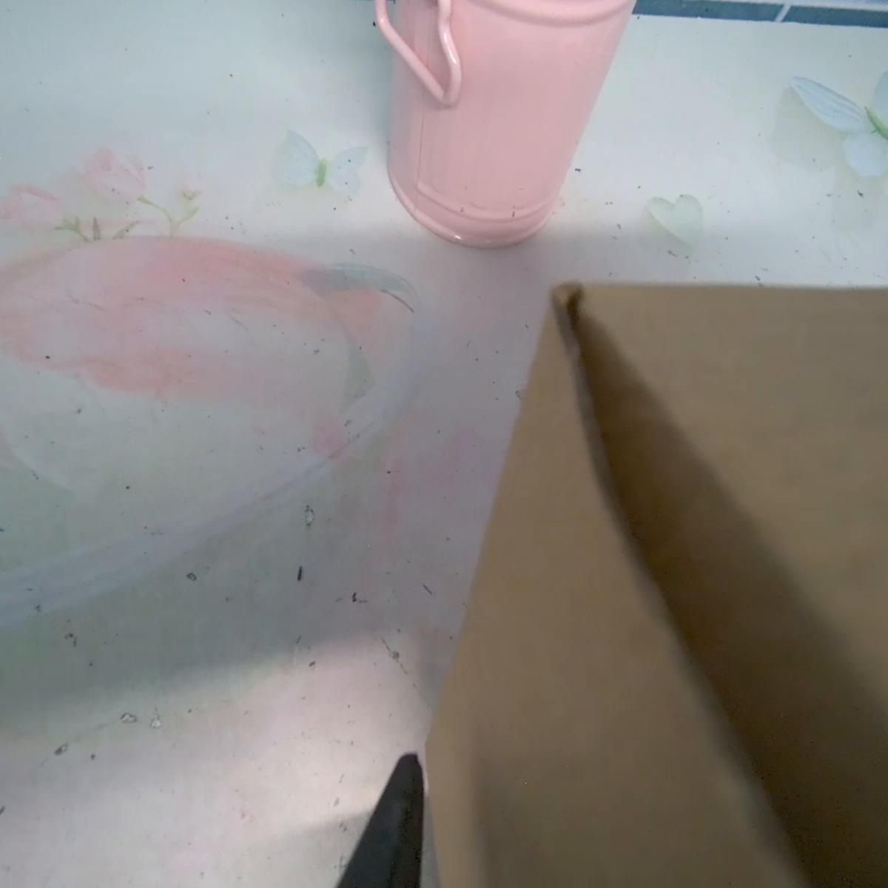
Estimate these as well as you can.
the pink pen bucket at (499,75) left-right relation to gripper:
Right.
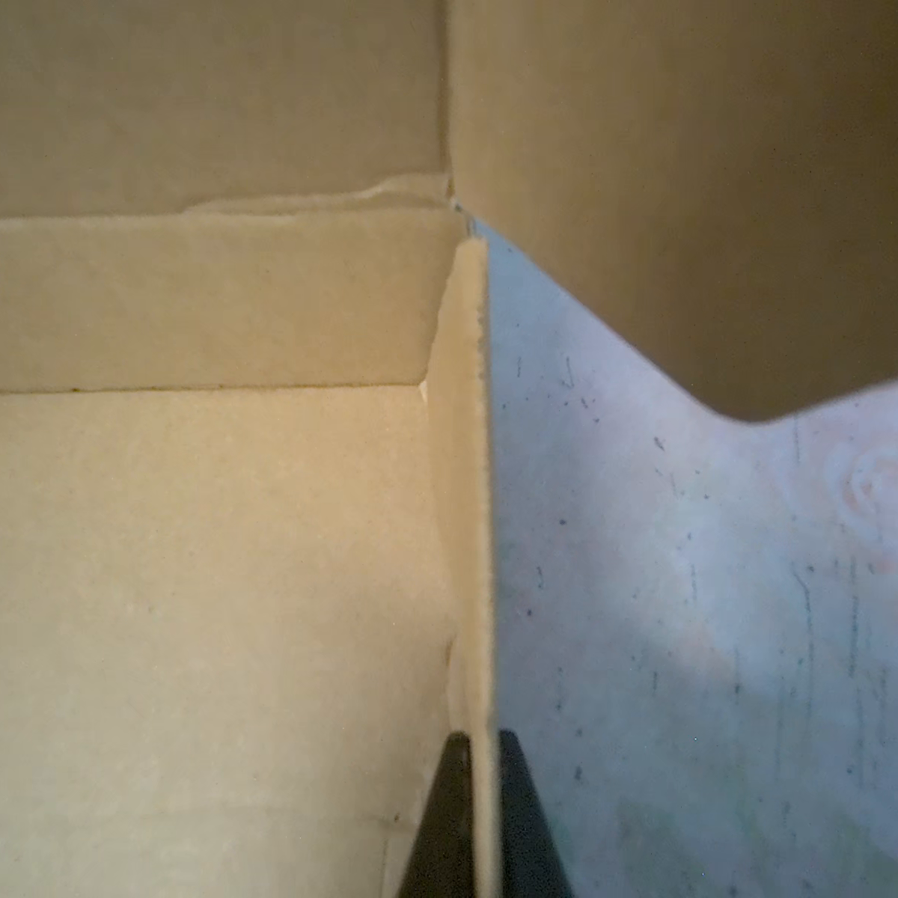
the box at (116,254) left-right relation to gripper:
Left.
